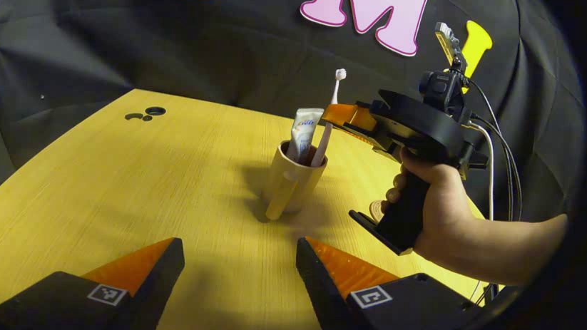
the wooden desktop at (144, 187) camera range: 29.1 cm
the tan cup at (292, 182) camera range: 27.5 cm
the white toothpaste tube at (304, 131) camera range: 32.1 cm
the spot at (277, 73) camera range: 54.4 cm
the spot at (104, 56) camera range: 38.3 cm
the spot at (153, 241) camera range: 23.1 cm
